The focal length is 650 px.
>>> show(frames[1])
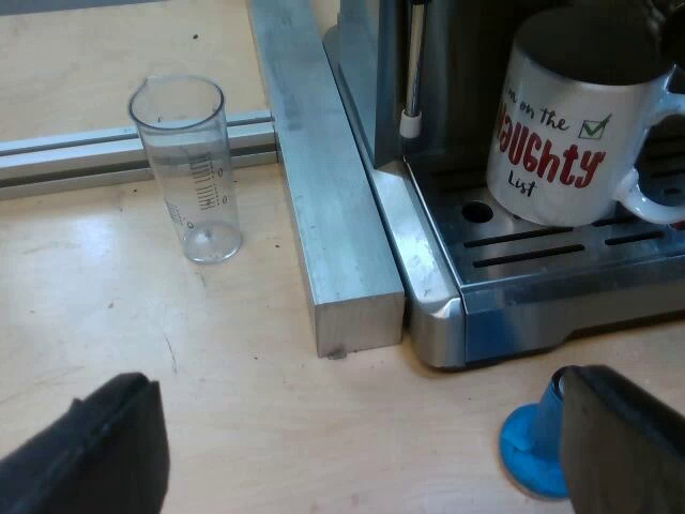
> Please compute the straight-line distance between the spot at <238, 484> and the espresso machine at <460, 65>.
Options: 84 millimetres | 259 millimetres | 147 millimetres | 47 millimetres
259 millimetres
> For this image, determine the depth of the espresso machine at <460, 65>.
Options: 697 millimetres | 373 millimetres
373 millimetres
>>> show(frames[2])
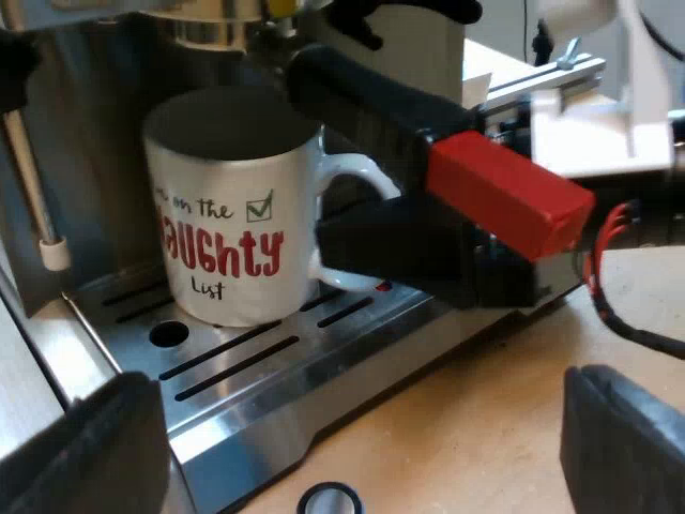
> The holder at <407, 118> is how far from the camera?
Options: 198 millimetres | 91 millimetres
198 millimetres
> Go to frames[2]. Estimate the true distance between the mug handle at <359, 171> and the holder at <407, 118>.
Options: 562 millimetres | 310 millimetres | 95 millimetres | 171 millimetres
95 millimetres
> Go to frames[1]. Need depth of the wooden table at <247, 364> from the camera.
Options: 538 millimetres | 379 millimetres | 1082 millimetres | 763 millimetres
379 millimetres
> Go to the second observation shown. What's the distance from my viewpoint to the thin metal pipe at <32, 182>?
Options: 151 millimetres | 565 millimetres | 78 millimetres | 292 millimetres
292 millimetres
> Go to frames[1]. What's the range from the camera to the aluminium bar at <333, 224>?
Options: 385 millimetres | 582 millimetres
385 millimetres
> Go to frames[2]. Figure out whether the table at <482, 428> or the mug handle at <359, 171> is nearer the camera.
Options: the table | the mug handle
the mug handle
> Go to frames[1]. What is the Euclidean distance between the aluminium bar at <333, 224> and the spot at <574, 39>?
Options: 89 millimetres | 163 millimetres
163 millimetres
